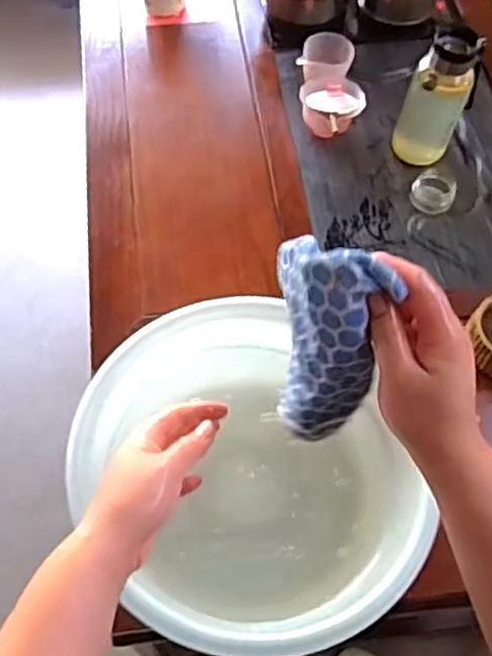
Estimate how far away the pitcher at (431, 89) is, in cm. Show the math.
Edge pixels: (461, 26), (414, 167)
Real size ≈ 22.3 cm
Apparent size = √((461 - 414)² + (167 - 26)²) = 149 px
Focal length ≈ 660 px
Depth = focal length · real size / apparent size = 660 · 22.3 / 149 = 98.8 cm
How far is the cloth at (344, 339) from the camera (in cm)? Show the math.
Edge pixels: (310, 235), (314, 441)
Real size ≈ 14.7 cm
Apparent size = √((314 - 310)² + (441 - 235)²) = 206 px
Depth = focal length · real size / apparent size = 660 · 14.7 / 206 = 47.1 cm
